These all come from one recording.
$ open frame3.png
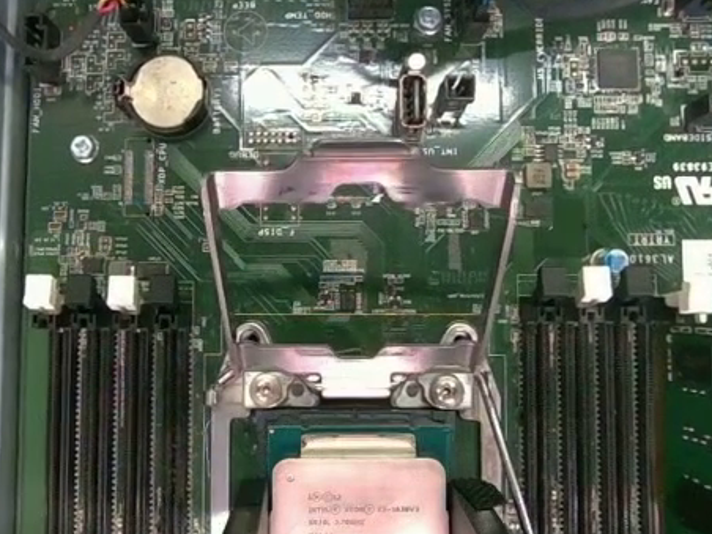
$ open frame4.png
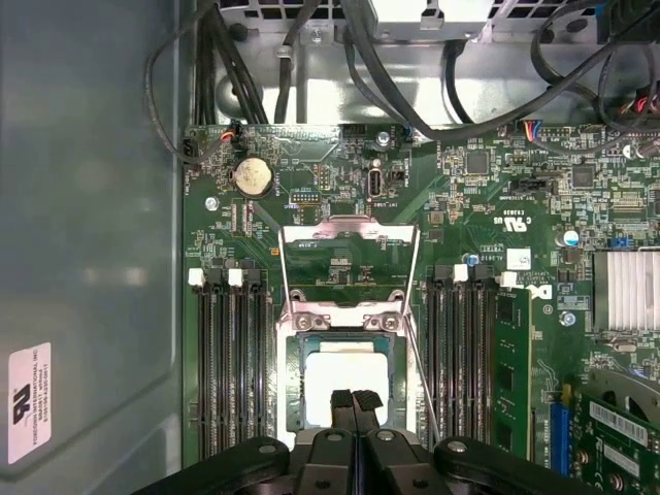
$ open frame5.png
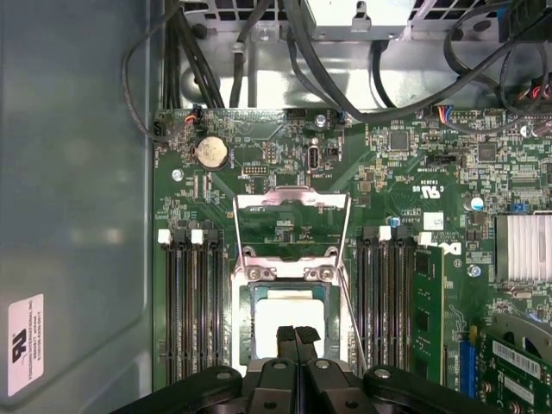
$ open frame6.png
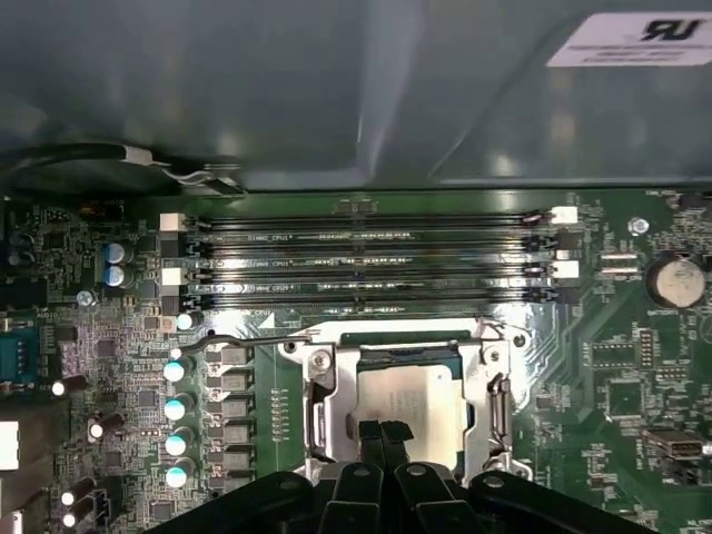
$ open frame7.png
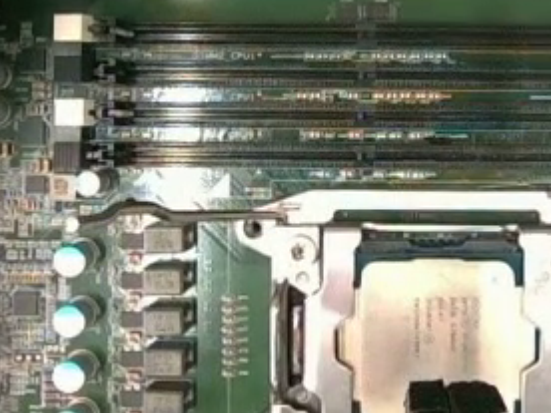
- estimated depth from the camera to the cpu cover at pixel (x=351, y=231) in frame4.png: 224 mm.
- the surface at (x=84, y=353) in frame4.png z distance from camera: 142 mm.
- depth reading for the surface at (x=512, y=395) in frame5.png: 178 mm.
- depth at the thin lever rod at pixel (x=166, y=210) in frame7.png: 211 mm.
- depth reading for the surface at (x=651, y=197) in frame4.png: 222 mm.
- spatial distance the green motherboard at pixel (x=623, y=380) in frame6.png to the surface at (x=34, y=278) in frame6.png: 245 mm.
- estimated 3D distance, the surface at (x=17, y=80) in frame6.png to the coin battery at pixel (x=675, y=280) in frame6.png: 223 mm.
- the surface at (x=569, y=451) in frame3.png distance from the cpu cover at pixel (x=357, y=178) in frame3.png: 90 mm.
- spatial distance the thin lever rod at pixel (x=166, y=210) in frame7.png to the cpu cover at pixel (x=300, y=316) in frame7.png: 44 mm.
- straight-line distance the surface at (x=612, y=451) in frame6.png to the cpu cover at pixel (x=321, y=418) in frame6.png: 123 mm.
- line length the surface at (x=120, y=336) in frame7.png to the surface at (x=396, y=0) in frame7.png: 112 mm.
